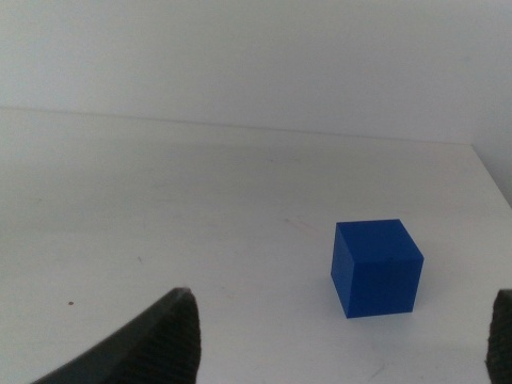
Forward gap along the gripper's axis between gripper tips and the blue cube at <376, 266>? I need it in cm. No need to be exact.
around 19cm
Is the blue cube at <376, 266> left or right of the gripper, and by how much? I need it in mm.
right: 29mm
